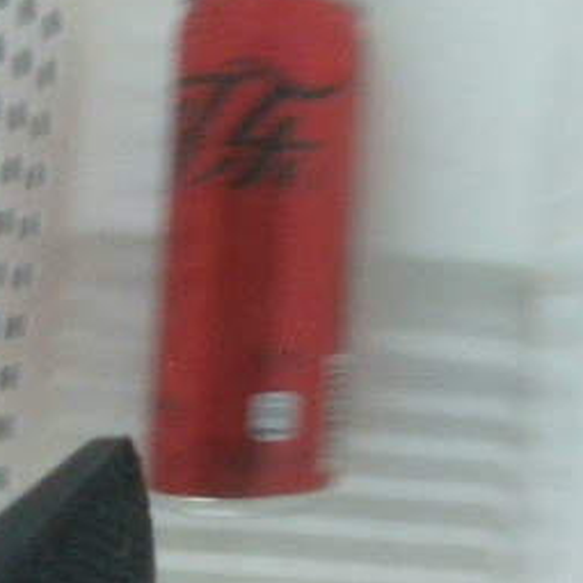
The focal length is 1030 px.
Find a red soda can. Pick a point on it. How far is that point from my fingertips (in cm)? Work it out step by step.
Where the fingertips would meet: pixel (479, 504), depth ≈ 11.9 cm
Red soda can: pixel (268, 88), depth ≈ 26.2 cm
Ahead = object depth − fingertip depth = 26.2 − 11.9 = 14.3 cm
Right of the fingertips ≈ -4.8 cm
Down from the fingertips ≈ -6.8 cm
Distance = √(ahead² + right² + down²) = √(14.3² + (-4.8)² + (-6.8)²) = 16.5 cm
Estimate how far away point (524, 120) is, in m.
0.327
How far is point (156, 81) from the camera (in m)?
0.328
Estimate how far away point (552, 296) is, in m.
0.327
